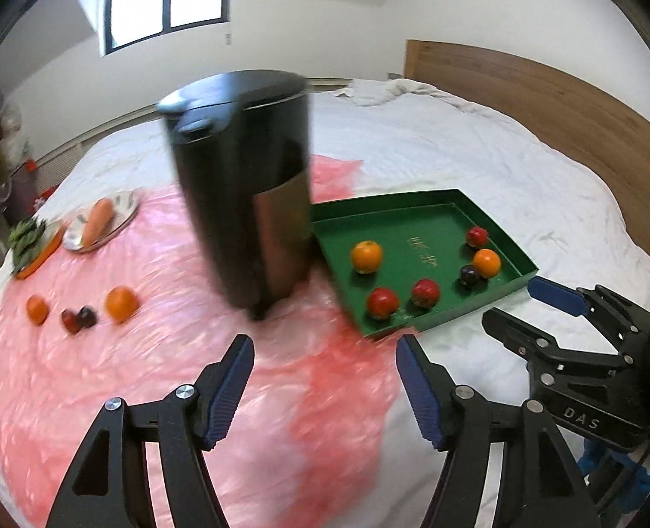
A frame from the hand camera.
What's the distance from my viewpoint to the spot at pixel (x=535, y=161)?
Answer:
57.7 centimetres.
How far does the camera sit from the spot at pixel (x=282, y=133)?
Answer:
17.3 centimetres.
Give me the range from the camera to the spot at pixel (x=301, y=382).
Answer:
20.9 centimetres.
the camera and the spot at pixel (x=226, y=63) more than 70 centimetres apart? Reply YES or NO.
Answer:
YES.
